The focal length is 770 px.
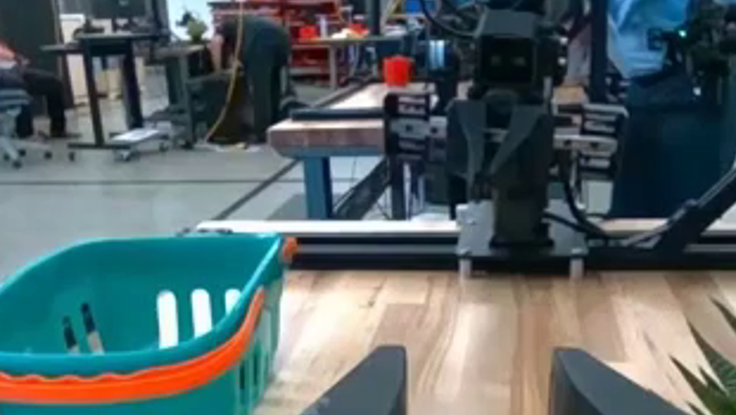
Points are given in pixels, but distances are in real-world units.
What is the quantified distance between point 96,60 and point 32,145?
75.9 centimetres

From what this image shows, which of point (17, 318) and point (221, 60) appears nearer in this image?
point (17, 318)

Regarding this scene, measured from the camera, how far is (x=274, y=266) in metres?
0.51

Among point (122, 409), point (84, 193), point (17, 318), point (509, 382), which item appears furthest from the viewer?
point (84, 193)

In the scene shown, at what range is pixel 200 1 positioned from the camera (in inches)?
207.92

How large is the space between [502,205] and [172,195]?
158.81 inches

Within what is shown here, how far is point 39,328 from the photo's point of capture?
512 mm

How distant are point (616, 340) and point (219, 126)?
4907 millimetres

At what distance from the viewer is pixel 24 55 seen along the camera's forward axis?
203.68 inches

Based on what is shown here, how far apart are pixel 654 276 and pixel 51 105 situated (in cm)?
520.9

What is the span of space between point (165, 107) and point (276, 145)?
3977mm

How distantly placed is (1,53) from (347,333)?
16.071 ft

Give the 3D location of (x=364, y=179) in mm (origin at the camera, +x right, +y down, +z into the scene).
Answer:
(-6, -80, 2252)

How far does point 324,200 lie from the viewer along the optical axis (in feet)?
6.36

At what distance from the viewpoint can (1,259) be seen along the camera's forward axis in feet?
12.52

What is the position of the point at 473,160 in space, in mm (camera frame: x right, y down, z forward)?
(84, -37, 608)

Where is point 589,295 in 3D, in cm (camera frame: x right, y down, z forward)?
(19.8, 7.8, 67.1)

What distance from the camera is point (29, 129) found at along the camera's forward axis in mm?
5425

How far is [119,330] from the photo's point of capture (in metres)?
0.59

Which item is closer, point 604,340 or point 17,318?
point 17,318

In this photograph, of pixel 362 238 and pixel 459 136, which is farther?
pixel 362 238

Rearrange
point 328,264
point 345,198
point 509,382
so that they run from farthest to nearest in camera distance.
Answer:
point 345,198, point 328,264, point 509,382

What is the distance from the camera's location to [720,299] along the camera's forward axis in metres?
0.64
